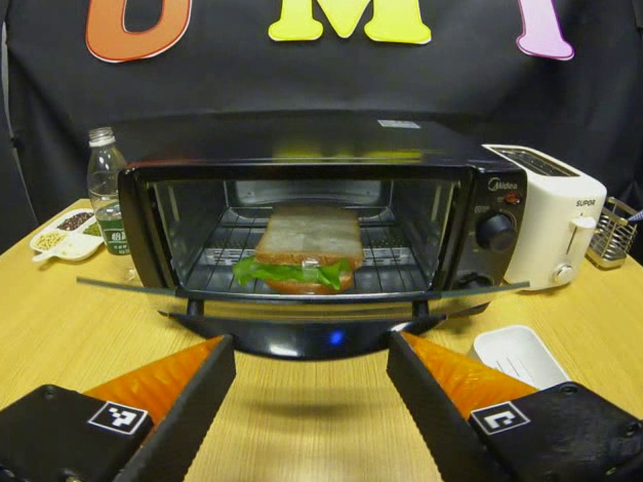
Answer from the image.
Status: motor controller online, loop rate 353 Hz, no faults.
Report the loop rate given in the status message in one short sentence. The loop rate is 353 Hz.
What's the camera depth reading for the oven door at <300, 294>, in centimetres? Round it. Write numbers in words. Thirty centimetres.
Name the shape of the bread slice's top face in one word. Square
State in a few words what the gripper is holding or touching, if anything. Nothing, it's empty.
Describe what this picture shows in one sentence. A gripper faces an open black toaster oven with a sandwich inside, on a wooden table with a white toaster, a bottle and a few dishes around it.
